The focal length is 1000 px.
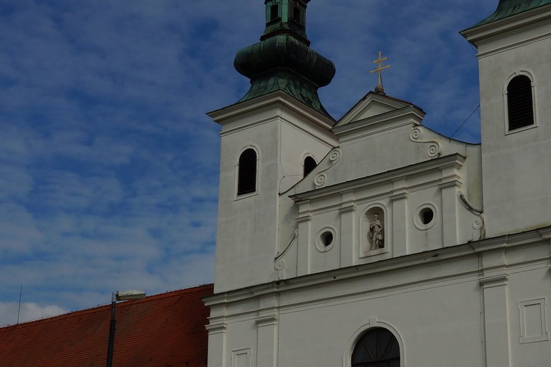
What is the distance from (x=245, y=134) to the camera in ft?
111

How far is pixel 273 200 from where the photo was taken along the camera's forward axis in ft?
105

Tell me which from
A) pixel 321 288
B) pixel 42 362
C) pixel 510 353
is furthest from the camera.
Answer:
pixel 42 362

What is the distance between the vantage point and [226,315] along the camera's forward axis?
31.7m

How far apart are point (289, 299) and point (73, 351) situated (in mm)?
12276

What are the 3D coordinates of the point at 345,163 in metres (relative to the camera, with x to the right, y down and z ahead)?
(2.16, -0.60, 30.45)

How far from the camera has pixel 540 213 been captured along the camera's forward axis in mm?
25643

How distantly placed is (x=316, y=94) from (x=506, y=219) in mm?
11050

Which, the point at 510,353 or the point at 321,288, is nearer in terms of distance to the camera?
the point at 510,353

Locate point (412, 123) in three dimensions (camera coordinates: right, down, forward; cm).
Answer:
(400, -174, 2909)

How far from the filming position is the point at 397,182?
28781 millimetres

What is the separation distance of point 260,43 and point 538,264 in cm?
1392

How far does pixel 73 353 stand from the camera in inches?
1535

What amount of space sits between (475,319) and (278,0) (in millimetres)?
15025

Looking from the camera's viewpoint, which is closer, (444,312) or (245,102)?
(444,312)

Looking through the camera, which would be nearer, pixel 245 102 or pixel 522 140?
pixel 522 140

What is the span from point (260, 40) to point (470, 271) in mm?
12626

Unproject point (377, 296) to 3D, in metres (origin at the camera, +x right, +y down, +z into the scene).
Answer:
(2.90, 3.20, 28.20)

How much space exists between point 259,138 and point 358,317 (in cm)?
781

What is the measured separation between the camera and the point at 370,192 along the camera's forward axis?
29402mm

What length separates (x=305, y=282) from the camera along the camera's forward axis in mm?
29855

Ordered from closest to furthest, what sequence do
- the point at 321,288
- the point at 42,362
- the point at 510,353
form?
the point at 510,353
the point at 321,288
the point at 42,362

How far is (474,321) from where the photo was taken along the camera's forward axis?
25.9 m
